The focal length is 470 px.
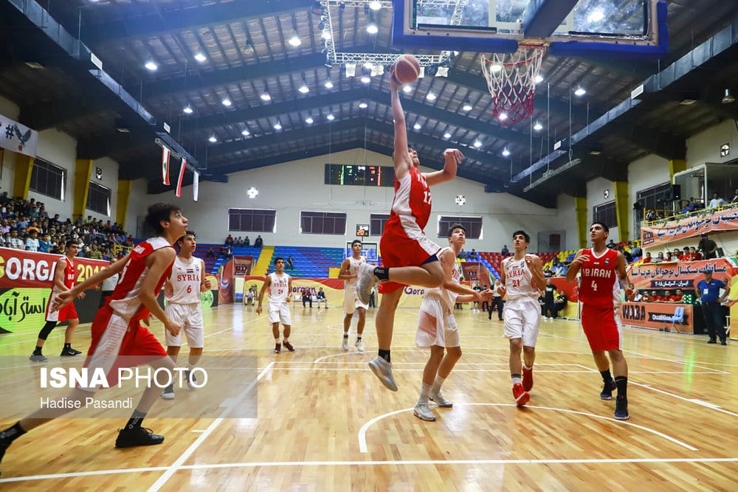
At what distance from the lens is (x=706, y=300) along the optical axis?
11.8 m

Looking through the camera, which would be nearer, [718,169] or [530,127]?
[718,169]

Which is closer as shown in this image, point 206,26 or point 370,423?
point 370,423

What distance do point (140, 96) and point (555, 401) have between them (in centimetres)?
2041

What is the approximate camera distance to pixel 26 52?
1410 centimetres

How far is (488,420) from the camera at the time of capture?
14.1 feet

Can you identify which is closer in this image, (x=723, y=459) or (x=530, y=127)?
(x=723, y=459)

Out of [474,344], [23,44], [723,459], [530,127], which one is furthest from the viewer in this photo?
[530,127]

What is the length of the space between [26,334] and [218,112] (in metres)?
16.8

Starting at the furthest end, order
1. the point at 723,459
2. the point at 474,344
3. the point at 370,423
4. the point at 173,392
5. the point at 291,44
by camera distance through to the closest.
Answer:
the point at 291,44
the point at 474,344
the point at 173,392
the point at 370,423
the point at 723,459

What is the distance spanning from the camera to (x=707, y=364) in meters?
8.00

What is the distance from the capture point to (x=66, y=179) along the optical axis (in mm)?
23719

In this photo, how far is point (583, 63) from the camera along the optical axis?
17766 mm

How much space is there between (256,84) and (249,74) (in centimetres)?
284

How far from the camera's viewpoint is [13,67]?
14.9 m

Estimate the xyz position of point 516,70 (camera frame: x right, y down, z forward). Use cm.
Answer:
(344, -411, 1107)

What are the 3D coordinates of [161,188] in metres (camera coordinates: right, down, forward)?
(-14.79, -4.10, 33.69)

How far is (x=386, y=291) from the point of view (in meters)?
3.80

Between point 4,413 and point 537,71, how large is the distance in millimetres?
10397

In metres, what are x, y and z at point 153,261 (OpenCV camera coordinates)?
(-1.45, 0.10, 3.20)

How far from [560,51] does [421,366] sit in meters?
5.17

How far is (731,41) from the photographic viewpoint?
41.6ft

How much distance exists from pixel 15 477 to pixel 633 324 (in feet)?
62.1
